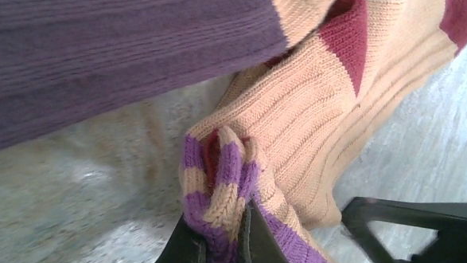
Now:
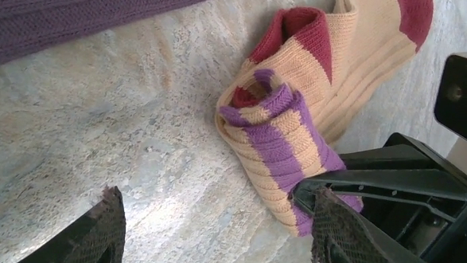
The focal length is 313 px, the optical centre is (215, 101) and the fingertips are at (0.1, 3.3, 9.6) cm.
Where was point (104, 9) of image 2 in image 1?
[65, 99]
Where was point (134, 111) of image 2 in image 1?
[102, 218]
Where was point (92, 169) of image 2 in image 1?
out of view
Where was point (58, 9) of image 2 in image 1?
out of view
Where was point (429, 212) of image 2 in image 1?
out of view
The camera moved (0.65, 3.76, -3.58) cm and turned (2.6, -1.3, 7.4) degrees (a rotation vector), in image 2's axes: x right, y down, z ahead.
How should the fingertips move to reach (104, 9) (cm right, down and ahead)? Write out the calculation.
In image 1: (65, 99)
Lens distortion: small
With the camera's turn undone = (65, 99) rotated by (-2.6, 1.3, -7.4) degrees = (75, 132)
Shift in y = 132 - 9 = 123 px
Pixels from centre = 132 - 101 = 31 px
Depth = (focal length * move down - pixels from centre * move ahead) / shift = (313 * 3.76 - 31 * (-3.58)) / 123 = (1176.88 - (-110.98)) / 123 = 1287.86 / 123 = 10.5 cm
Right of the camera = (x - centre x) * depth / focal length = (104 - 215) * 10.5 / 313 = -3.7 cm
Down from the camera = (y - centre y) * depth / focal length = (9 - 101) * 10.5 / 313 = -3.1 cm
From the fingertips = (right, down, depth) - fingertips = (-3.7, -3.1, 10.5) - (0.1, 3.3, 9.6) = (-3.8, -6.4, 0.9) cm
Between the fingers? no
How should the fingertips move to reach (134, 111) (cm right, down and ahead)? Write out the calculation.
In image 1: (102, 218)
Lens distortion: small
With the camera's turn undone = (102, 218) rotated by (-2.6, 1.3, -7.4) degrees = (125, 247)
Shift in y = 247 - 111 = 136 px
Pixels from centre = 247 - 101 = 146 px
Depth = (focal length * move down - pixels from centre * move ahead) / shift = (313 * 3.76 - 146 * (-3.58)) / 136 = (1176.88 - (-522.68)) / 136 = 1699.56 / 136 = 12.5 cm
Right of the camera = (x - centre x) * depth / focal length = (134 - 215) * 12.5 / 313 = -3.2 cm
Down from the camera = (y - centre y) * depth / focal length = (111 - 101) * 12.5 / 313 = 0.4 cm
From the fingertips = (right, down, depth) - fingertips = (-3.2, 0.4, 12.5) - (0.1, 3.3, 9.6) = (-3.3, -2.9, 2.9) cm
Between the fingers? no
